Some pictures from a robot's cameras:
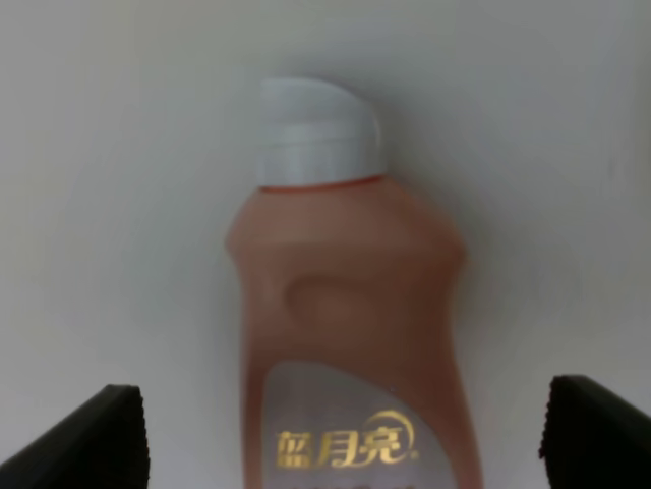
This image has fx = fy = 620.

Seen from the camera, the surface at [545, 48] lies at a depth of 17 cm.
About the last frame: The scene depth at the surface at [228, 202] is 18 cm.
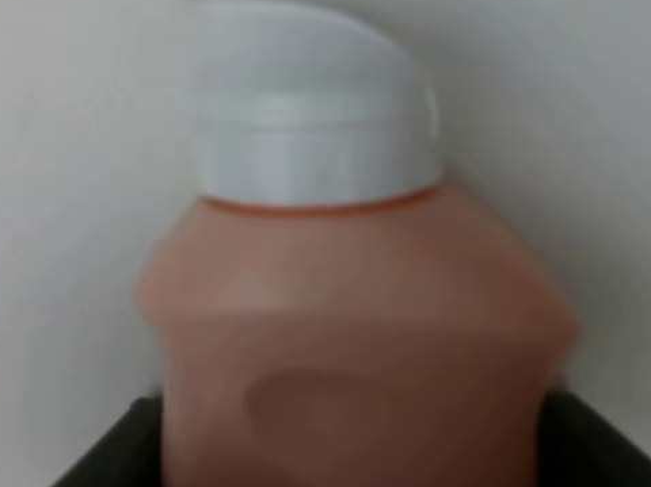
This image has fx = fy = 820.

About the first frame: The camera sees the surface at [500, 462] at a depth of 19 cm.
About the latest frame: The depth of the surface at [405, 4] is 13 cm.
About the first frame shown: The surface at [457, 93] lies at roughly 17 cm from the camera.
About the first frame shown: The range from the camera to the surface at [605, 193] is 17 cm.
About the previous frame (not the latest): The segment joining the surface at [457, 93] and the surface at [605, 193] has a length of 5 cm.
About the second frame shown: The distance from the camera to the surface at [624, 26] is 13 cm.
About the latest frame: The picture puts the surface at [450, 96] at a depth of 13 cm.
